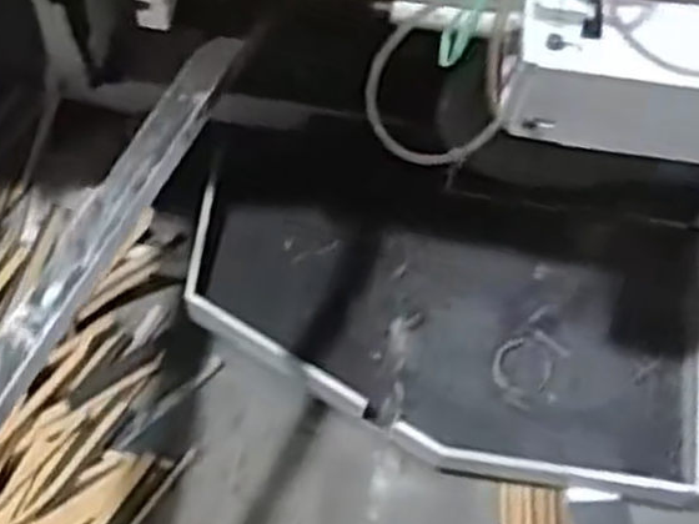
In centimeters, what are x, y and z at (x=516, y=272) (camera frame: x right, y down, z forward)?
(26.0, 2.2, 160.4)

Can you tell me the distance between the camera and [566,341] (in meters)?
1.556

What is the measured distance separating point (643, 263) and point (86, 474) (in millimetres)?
934

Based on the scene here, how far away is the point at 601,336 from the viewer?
1560 millimetres

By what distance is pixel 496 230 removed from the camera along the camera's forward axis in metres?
1.612

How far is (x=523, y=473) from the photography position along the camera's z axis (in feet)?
4.889

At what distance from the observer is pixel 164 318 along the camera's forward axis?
63.01 inches

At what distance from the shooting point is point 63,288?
907 millimetres

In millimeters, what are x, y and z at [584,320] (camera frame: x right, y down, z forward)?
(363, 96, 1578)

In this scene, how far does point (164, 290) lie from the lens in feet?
5.312

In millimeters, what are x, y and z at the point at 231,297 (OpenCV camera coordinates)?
(-189, 59, 1516)

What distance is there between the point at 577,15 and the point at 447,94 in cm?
68.6

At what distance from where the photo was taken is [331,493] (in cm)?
149.5

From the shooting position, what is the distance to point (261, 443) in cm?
152.5

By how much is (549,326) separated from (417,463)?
11.90 inches

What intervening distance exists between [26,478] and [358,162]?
0.703m

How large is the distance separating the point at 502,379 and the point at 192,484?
1.665ft
